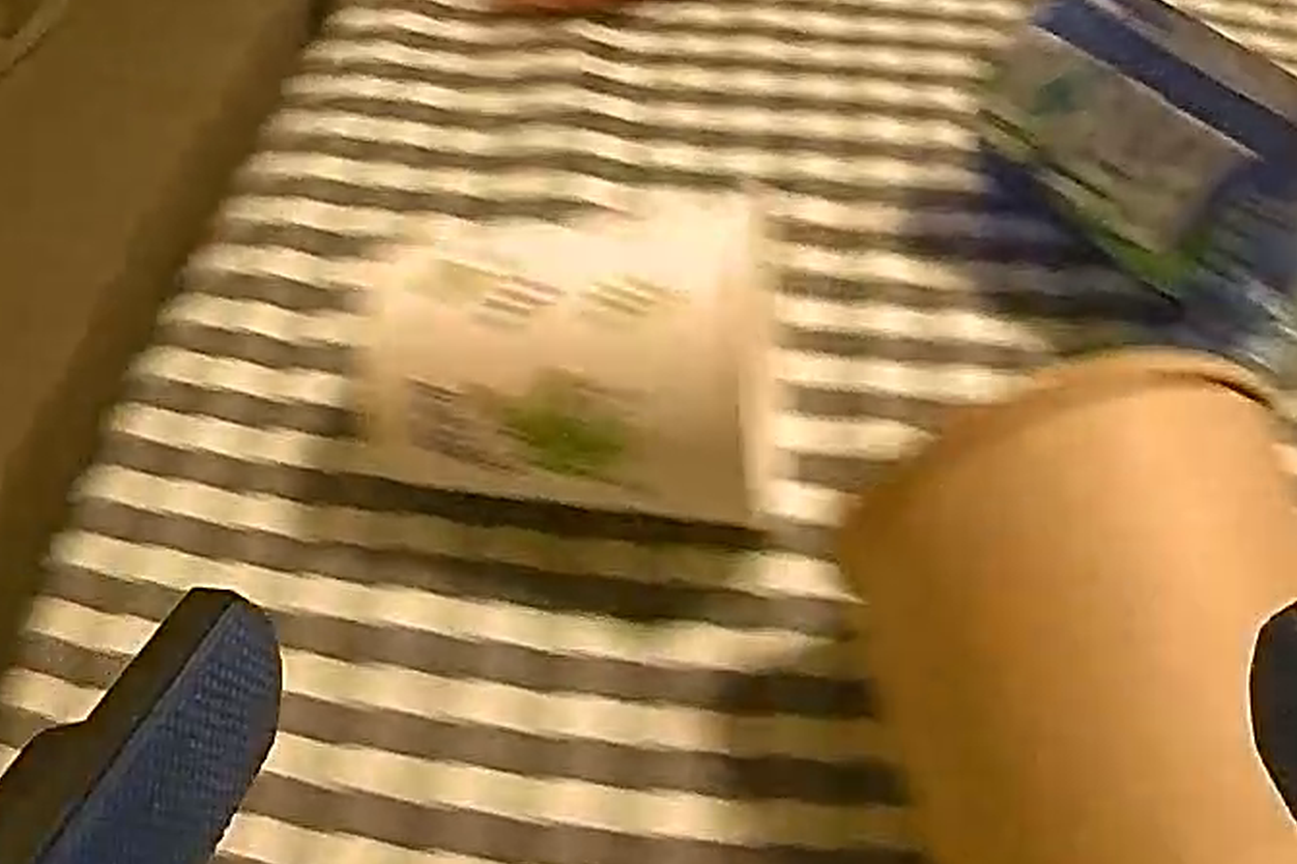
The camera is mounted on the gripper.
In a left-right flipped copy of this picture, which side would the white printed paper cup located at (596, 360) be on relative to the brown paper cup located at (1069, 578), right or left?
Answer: right
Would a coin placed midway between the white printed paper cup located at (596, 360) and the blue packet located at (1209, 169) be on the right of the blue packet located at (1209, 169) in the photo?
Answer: no
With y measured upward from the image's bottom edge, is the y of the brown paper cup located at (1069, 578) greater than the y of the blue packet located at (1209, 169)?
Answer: no
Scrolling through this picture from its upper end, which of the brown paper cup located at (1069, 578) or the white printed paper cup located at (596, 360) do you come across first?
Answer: the white printed paper cup
